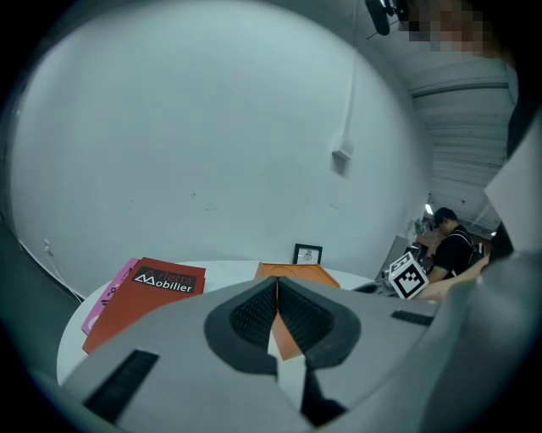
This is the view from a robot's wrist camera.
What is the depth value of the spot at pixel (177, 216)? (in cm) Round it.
Roughly 39 cm.
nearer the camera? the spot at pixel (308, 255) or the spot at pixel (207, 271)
The spot at pixel (207, 271).
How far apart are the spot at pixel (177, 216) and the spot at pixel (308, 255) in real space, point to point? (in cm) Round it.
Roughly 56 cm.
